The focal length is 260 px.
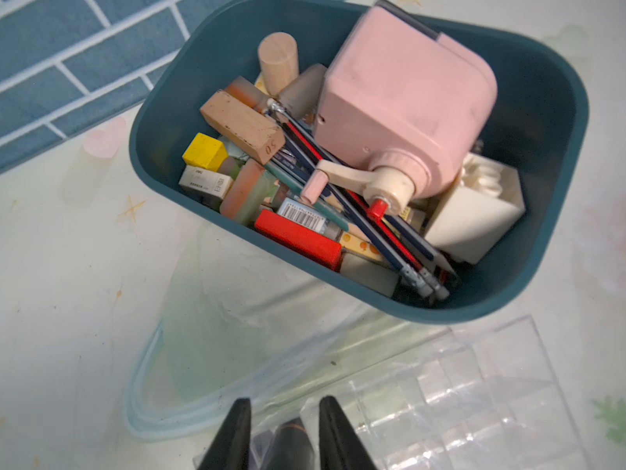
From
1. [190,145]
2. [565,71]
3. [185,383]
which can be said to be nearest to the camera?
[565,71]

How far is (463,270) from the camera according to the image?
0.167 meters

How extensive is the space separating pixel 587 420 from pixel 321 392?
0.147 metres

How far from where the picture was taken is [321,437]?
0.073 m

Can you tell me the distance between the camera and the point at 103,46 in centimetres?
23.4

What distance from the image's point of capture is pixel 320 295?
19.0 cm

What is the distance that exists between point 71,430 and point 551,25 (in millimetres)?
487

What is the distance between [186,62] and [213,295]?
163 millimetres

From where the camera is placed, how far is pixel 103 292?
8.03 inches

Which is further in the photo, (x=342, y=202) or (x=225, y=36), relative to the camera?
(x=225, y=36)

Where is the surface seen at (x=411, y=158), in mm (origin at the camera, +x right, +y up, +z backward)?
(48, 36, -142)

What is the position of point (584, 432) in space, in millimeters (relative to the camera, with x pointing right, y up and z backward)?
(148, -102, -156)

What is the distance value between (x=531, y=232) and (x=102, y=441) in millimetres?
287

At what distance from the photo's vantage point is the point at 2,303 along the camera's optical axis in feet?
0.680

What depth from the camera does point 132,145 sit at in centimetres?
16.6

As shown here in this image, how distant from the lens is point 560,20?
255mm

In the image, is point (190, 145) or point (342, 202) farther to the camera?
point (190, 145)

